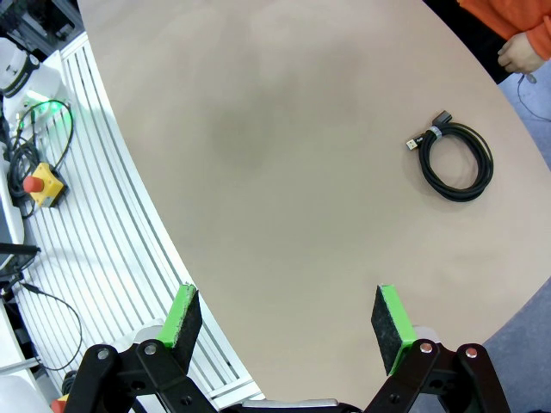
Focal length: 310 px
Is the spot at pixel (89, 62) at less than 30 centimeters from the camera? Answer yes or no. no
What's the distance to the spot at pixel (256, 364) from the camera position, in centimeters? 40.3
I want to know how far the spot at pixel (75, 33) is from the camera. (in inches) 56.5
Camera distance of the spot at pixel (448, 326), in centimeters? 38.5
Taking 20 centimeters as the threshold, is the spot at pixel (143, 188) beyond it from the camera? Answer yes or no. yes
